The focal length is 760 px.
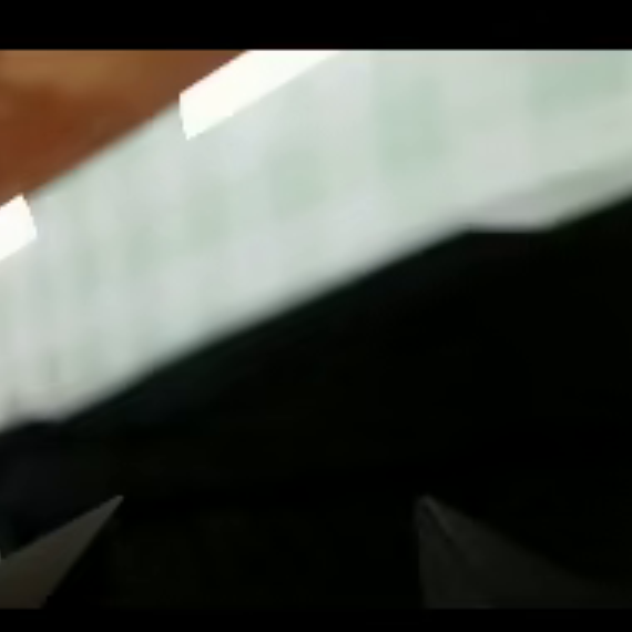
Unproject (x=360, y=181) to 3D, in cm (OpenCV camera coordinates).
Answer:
(2.2, -6.5, 38.0)

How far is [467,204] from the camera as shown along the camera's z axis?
34.0 centimetres

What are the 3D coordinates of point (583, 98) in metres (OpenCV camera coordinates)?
(0.101, -0.082, 0.305)

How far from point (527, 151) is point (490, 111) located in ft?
0.083

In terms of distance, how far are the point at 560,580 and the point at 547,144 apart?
213mm

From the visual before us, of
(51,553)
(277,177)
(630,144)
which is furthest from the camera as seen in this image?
(277,177)

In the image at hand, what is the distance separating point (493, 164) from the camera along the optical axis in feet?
1.085

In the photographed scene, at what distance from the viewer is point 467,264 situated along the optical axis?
0.340 meters

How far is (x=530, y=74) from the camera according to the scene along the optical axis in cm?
31.9

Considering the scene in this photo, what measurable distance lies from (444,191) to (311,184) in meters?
0.082

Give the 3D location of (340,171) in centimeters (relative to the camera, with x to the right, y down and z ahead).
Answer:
(1.2, -7.2, 38.9)

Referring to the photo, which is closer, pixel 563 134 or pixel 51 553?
pixel 51 553

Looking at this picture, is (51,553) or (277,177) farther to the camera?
(277,177)

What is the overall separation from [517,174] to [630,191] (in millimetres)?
46

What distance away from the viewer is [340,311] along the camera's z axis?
1.271ft

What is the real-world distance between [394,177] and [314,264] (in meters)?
0.064

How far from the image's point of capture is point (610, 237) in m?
0.299

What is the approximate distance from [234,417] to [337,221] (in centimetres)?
12.4

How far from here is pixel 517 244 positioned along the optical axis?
0.324m

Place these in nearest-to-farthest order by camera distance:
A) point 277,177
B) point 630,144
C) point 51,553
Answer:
1. point 51,553
2. point 630,144
3. point 277,177

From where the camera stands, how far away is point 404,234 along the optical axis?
362 millimetres

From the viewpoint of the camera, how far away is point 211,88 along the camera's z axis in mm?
452

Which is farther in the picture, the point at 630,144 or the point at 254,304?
the point at 254,304
